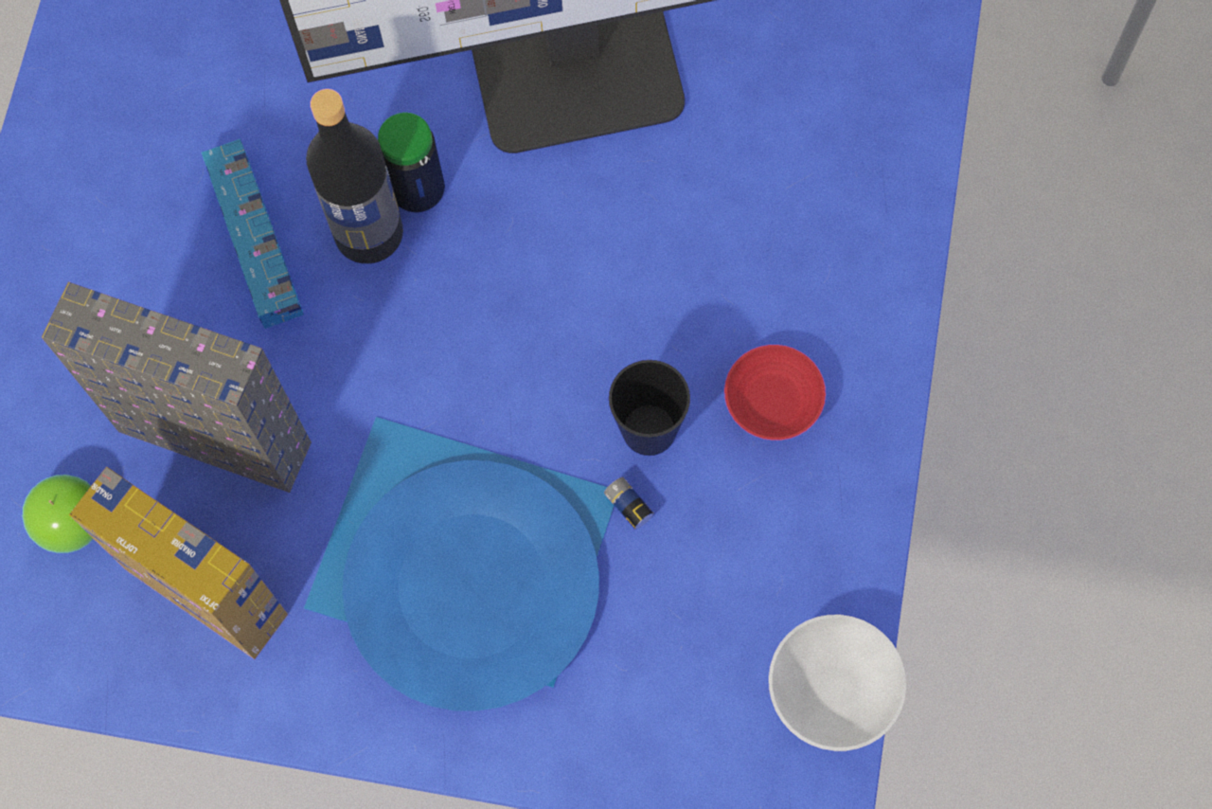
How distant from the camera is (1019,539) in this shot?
2.914 m

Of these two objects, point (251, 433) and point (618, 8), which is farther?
point (618, 8)

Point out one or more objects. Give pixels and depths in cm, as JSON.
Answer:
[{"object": "box", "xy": [180, 562], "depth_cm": 182.7}]

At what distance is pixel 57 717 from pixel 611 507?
598 millimetres

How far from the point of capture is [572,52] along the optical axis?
2188 millimetres

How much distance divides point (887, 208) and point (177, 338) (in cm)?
79.2

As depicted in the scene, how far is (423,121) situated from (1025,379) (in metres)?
1.272

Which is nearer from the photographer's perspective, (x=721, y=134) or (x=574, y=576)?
(x=574, y=576)

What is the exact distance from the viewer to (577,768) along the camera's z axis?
197.0 cm

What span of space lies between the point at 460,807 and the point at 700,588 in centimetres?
91.7

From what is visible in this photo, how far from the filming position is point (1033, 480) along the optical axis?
2942mm

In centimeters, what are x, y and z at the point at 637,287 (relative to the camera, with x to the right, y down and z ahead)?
(3.4, -12.6, 213.4)

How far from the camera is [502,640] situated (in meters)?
2.006

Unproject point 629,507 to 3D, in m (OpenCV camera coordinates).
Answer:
(0.024, 0.105, 2.027)

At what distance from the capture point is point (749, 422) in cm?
207.0

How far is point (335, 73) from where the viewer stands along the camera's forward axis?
210.1cm

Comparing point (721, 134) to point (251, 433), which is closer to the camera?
point (251, 433)

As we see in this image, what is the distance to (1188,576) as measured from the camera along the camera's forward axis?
113.83 inches
